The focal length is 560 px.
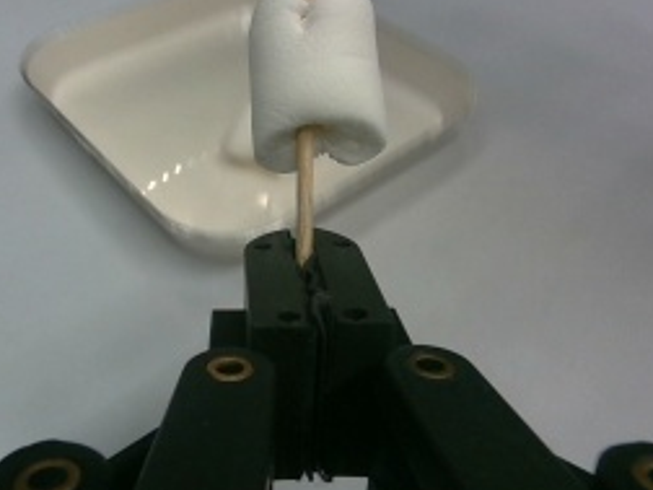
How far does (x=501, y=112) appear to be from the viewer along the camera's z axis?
268 millimetres

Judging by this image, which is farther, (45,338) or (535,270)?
(535,270)

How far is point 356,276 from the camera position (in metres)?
0.092

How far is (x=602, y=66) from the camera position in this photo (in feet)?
1.000

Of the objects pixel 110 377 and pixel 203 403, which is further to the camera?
pixel 110 377

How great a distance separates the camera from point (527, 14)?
333 millimetres

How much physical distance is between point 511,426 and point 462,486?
0.012m

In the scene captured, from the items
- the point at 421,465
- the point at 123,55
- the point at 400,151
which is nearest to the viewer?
the point at 421,465

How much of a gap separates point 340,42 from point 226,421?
0.076 meters

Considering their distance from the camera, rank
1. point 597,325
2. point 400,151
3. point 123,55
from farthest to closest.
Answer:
point 123,55
point 400,151
point 597,325

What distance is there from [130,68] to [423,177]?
0.144 metres

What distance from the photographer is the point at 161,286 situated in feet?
0.596

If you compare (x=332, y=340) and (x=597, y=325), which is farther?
(x=597, y=325)

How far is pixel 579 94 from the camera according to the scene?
28.5 cm

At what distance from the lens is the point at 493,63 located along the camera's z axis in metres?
0.296

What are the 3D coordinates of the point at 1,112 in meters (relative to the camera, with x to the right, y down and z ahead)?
(-0.141, -0.058, 0.228)

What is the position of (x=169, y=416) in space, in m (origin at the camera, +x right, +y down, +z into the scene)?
(-0.018, 0.020, 0.062)

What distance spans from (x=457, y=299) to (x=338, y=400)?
0.122 metres

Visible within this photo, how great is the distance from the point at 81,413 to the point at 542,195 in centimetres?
18.7

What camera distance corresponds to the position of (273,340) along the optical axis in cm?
7.8

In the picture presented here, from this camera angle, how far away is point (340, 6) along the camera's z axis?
11.3 centimetres

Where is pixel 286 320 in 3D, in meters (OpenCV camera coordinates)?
(-0.006, 0.011, 0.082)

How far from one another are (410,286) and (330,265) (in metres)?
0.105
